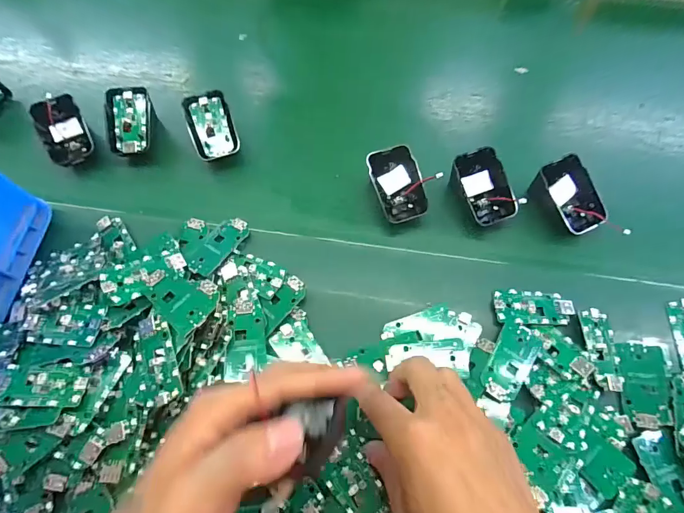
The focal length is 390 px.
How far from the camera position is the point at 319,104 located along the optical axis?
0.786 metres

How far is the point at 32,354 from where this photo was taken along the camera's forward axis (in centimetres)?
29.1

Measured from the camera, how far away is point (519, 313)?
33.1cm

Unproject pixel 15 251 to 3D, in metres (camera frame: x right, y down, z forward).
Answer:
(-0.284, -0.004, 0.344)

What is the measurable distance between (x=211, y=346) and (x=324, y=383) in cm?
13.4

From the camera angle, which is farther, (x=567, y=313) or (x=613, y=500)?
(x=567, y=313)

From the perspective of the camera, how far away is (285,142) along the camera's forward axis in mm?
826

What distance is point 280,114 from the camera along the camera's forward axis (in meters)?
0.792

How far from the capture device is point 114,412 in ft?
0.943

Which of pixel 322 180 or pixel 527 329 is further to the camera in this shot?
pixel 322 180

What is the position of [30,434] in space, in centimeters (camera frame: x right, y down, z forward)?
(-21.4, 12.2, 27.1)

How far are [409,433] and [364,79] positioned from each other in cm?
69.1

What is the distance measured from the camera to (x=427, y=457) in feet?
0.690

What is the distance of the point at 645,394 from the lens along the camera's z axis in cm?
30.7

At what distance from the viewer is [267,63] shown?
0.741 metres

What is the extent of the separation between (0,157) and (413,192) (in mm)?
477

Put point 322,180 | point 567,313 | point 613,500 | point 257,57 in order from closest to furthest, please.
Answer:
1. point 613,500
2. point 567,313
3. point 257,57
4. point 322,180

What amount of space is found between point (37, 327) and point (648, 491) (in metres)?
0.463

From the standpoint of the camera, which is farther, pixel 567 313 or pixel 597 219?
pixel 597 219

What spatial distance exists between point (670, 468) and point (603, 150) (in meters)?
0.307

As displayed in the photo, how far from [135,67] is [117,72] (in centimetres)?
2.1

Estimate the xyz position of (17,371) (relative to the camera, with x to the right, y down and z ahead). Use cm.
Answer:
(-23.1, 8.2, 28.2)

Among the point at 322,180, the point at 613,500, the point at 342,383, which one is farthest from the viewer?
the point at 322,180
